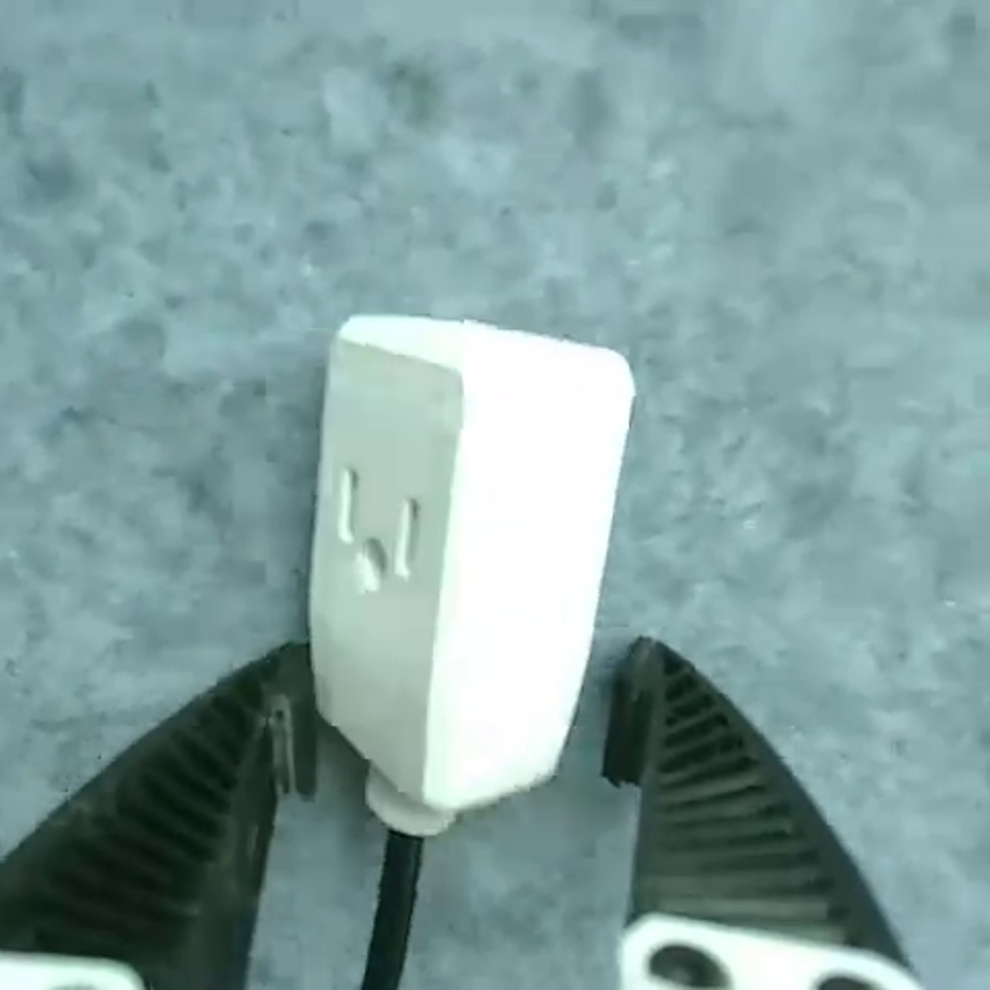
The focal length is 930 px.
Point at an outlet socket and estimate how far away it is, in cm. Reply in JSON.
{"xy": [473, 529], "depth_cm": 9.5}
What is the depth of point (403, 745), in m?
0.105
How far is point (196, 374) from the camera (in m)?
0.113
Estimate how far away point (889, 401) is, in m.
0.115
